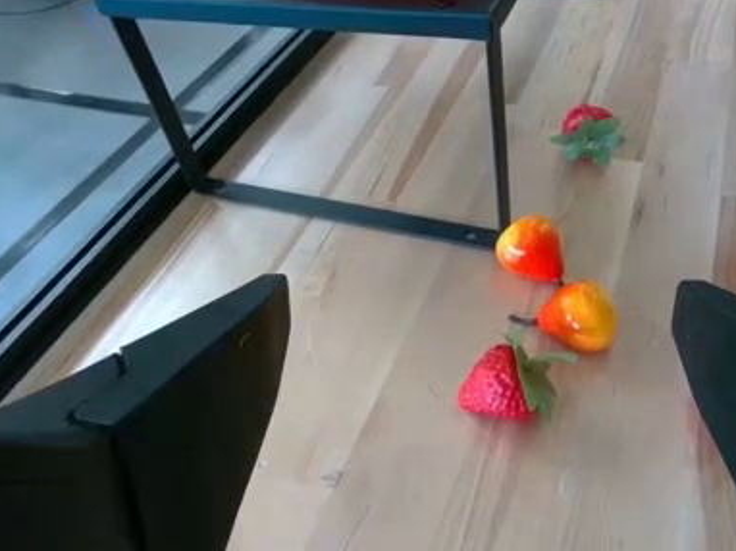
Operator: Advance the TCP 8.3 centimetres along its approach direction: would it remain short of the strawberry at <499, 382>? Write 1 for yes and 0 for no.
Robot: 1
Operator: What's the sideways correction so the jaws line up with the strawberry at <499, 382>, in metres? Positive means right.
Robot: 0.017
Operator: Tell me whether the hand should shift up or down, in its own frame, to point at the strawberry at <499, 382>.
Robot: down
